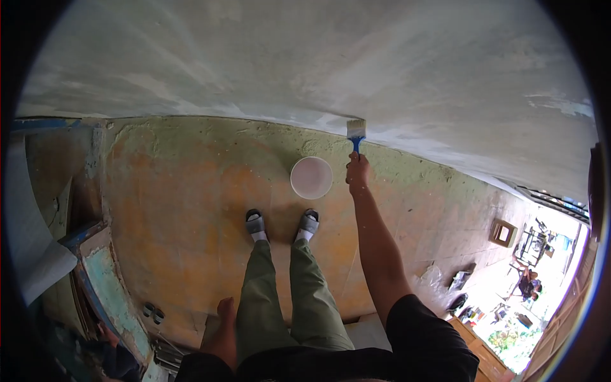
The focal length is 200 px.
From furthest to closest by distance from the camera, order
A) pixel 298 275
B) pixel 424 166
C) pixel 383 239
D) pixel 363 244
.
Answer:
1. pixel 424 166
2. pixel 298 275
3. pixel 363 244
4. pixel 383 239

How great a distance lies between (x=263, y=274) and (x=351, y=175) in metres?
0.590

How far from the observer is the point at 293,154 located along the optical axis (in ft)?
3.524

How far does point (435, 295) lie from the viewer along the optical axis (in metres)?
1.752

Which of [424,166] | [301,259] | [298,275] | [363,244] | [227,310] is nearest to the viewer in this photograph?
[363,244]

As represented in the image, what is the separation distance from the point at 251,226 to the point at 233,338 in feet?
2.263

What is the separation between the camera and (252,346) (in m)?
0.441

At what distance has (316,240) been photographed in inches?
49.24

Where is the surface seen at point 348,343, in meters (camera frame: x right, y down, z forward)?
(0.147, 0.517, 0.507)

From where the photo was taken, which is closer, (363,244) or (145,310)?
(363,244)

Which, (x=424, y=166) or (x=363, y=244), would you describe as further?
(x=424, y=166)

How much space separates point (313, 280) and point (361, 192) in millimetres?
515

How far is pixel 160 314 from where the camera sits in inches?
42.15

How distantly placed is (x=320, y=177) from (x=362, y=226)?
632mm

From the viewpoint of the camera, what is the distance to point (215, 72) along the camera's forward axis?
30.6cm

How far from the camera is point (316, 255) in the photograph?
1.289 meters

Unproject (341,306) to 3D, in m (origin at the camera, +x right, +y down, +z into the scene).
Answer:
(0.282, 0.888, 1.321)

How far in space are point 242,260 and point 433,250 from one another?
1597mm

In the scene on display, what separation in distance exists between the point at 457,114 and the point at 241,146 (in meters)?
0.984

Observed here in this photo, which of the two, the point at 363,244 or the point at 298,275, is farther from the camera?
the point at 298,275

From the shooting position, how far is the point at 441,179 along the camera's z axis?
1.277 metres

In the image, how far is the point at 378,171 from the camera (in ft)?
3.900

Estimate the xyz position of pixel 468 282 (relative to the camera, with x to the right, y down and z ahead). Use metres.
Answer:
(2.428, 1.347, 1.906)
